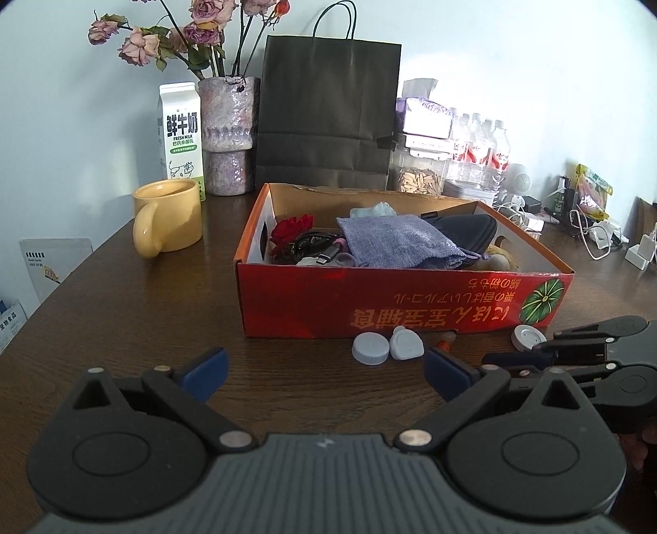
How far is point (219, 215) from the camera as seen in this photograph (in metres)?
0.491

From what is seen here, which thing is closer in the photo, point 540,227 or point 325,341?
point 325,341

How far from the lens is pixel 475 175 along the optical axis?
2.087ft

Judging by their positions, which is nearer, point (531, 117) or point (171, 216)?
point (171, 216)

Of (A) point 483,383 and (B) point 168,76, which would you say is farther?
(B) point 168,76

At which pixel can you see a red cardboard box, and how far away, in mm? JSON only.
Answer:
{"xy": [402, 303], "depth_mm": 238}

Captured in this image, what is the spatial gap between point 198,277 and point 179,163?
0.290 m

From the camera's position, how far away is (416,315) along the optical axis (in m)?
0.246

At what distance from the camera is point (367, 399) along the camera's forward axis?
0.666 feet

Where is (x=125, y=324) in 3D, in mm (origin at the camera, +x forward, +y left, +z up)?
(242, 190, -48)

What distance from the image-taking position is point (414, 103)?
47.9 cm

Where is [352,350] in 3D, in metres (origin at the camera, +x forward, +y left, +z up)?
(0.240, -0.021, -0.061)

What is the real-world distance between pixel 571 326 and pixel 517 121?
1.938 ft

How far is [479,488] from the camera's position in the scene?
0.041 metres

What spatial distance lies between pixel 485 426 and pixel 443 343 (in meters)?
0.204

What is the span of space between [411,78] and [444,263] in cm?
54.7

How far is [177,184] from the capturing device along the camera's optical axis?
0.403 m

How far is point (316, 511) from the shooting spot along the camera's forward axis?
1.57 inches
